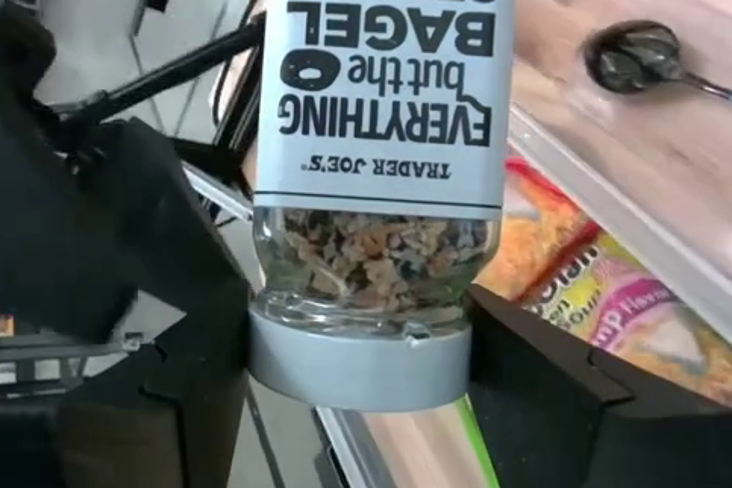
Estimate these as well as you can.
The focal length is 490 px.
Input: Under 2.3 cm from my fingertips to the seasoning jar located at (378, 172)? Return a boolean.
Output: False
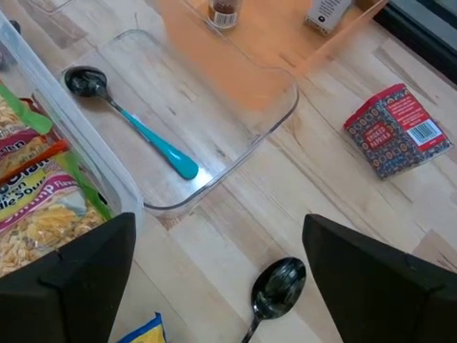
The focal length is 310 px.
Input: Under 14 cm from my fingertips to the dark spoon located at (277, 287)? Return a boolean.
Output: False
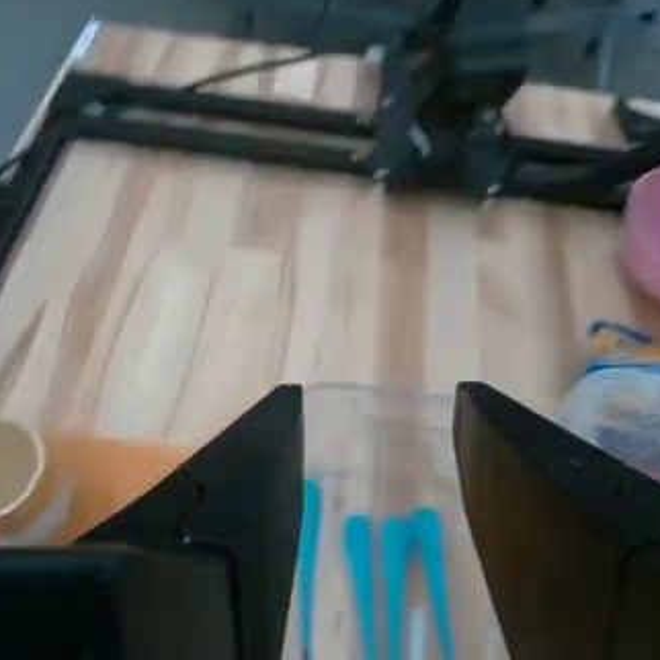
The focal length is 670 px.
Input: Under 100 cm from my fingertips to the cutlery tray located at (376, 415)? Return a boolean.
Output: True
